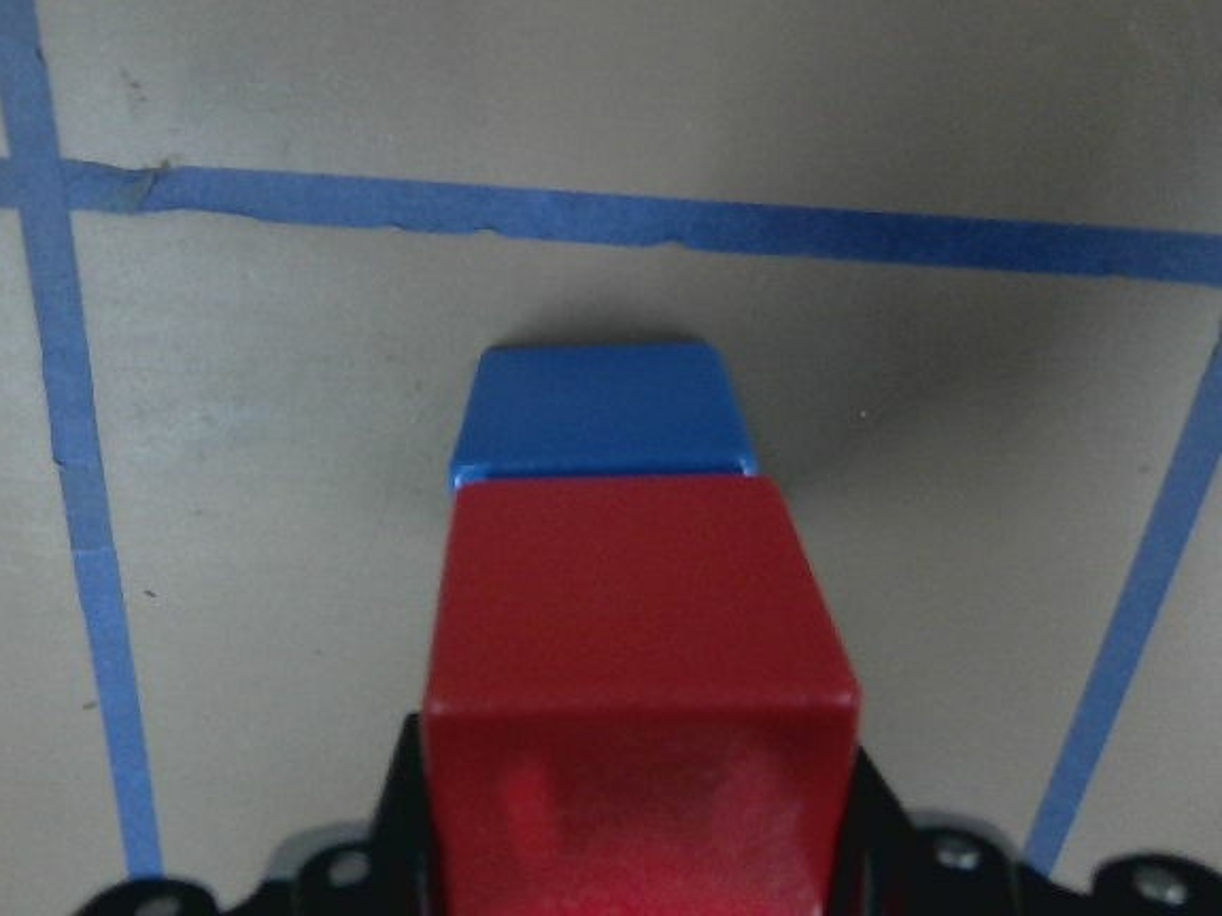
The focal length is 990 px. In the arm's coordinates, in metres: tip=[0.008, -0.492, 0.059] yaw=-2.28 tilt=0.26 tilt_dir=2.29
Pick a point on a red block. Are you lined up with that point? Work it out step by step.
Red block: pixel (642, 698)
Spot straight below the gripper: (609, 552)
Offset right in the image ≈ 0.002 m
Offset up in the image ≈ 0.041 m (measured in the arm's xy plane; from this camera angle, the point appears below the landing spot)
Image right, in the arm's axes = (cos(yaw), sin(yaw)) = (cos(-2.28), sin(-2.28)) = (-0.651, -0.759)
Image up, in the arm's axes = (-sin(yaw), cos(yaw)) = (0.759, -0.651)
Move = offset right · image right + offset up · image up = 0.002 · (-0.651, -0.759) + 0.041 · (0.759, -0.651) = (0.030, -0.028) m
Target = tip + move = (0.008, -0.492) + (0.030, -0.028) = (0.038, -0.520) m
Length of the move = √(0.030² + (-0.028)²) = 0.041 m
Lined up (within 0.02 m)? 0.041 ≥ 0.02, so no
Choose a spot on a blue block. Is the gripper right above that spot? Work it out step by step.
Blue block: pixel (553, 411)
Spot straight below the gripper: (609, 552)
Offset right in the image ≈ -0.011 m
Offset up in the image ≈ 0.048 m
Image right, in the arm's axes = (cos(yaw), sin(yaw)) = (cos(-2.28), sin(-2.28)) = (-0.651, -0.759)
Image up, in the arm's axes = (-sin(yaw), cos(yaw)) = (0.759, -0.651)
Move = offset right · image right + offset up · image up = -0.011 · (-0.651, -0.759) + 0.048 · (0.759, -0.651) = (0.044, -0.023) m
Target = tip + move = (0.008, -0.492) + (0.044, -0.023) = (0.052, -0.515) m
Length of the move = √(0.044² + (-0.023)²) = 0.050 m
Lined up (within 0.02 m)? 0.050 ≥ 0.02, so no
